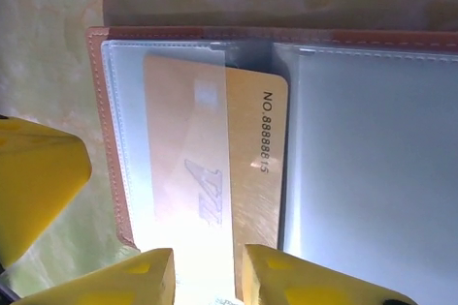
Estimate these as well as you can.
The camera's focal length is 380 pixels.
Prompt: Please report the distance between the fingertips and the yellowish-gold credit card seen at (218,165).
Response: 3.6 centimeters

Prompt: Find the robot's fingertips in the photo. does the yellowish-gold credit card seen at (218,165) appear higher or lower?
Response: higher

